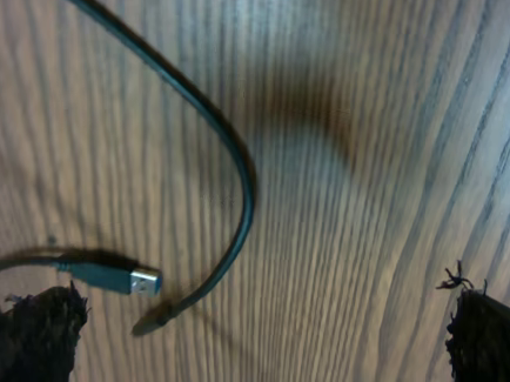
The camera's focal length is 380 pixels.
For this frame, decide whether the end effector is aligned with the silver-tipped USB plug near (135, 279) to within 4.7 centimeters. no
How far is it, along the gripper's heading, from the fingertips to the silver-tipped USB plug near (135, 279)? Estimated 6.6 centimeters.
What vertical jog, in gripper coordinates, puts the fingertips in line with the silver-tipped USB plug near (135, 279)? Move the gripper 4.8 centimeters down.
